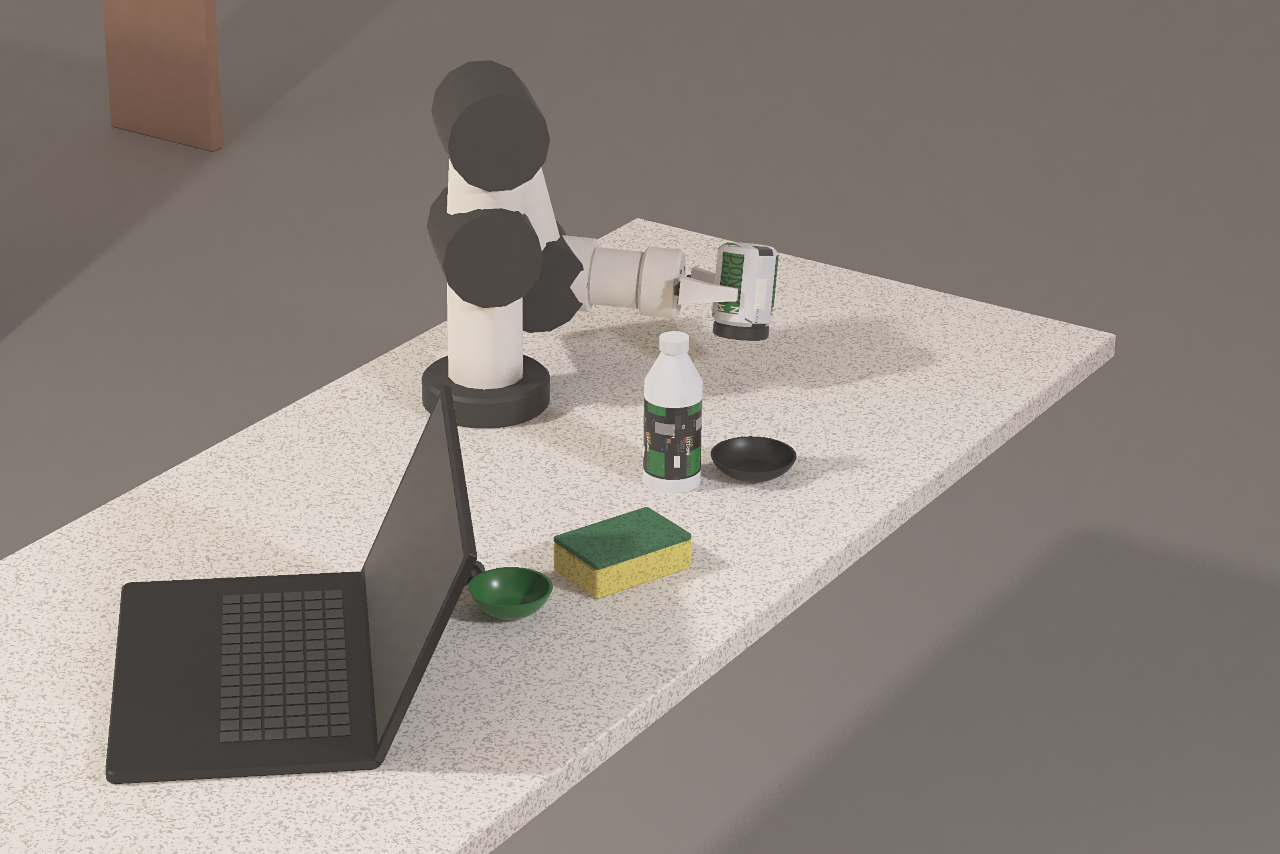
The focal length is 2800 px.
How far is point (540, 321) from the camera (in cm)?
306.5
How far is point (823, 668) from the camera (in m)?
3.918
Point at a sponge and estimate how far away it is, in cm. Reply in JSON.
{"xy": [622, 552], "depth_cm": 266.4}
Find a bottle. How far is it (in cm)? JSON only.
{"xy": [672, 418], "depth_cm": 282.9}
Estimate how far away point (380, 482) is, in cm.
287.9
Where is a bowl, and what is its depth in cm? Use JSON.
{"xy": [753, 458], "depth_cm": 293.1}
